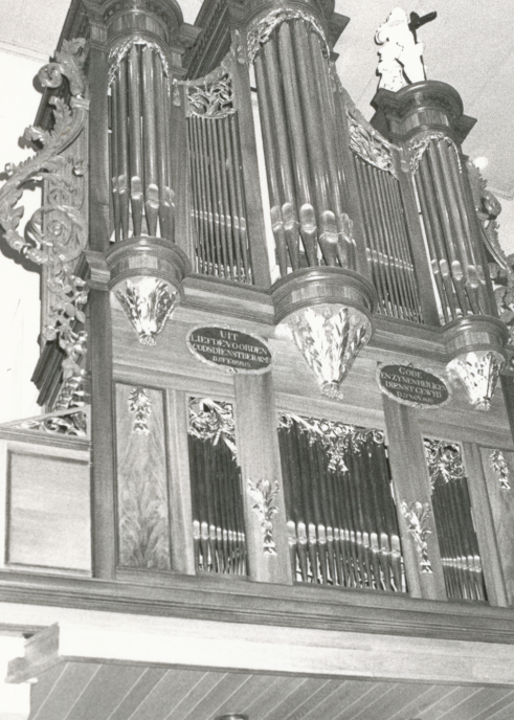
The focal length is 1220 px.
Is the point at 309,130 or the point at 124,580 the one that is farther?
the point at 309,130

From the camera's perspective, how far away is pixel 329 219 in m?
7.87

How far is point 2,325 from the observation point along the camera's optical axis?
8.83 m

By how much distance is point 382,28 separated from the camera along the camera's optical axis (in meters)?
9.88

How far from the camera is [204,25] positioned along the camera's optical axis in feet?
30.6

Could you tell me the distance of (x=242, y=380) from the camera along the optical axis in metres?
7.21

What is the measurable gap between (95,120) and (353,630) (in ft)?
12.4

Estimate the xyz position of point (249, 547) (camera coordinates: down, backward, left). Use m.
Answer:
(1.02, -6.60, 0.04)

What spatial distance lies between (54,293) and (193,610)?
2.12 m

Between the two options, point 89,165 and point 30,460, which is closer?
point 30,460

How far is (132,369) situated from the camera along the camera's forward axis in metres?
6.94

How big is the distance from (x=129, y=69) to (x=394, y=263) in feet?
7.30

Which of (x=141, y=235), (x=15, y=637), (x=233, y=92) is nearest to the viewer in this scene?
(x=15, y=637)

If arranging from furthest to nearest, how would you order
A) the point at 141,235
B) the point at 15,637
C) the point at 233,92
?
the point at 233,92, the point at 141,235, the point at 15,637

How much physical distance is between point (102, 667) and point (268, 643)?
2.88 feet

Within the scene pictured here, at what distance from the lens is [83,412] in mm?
6775

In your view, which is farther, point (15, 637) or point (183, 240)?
point (183, 240)

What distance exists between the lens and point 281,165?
26.8 feet

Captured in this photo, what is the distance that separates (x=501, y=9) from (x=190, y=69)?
2.78 meters

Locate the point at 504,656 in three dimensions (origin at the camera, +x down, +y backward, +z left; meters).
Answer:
(1.69, -6.85, -1.41)

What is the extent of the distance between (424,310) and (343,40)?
3.49 meters

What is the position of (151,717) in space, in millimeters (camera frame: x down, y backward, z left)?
(1971, -6678, 584)

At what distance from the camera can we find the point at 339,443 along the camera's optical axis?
23.9ft
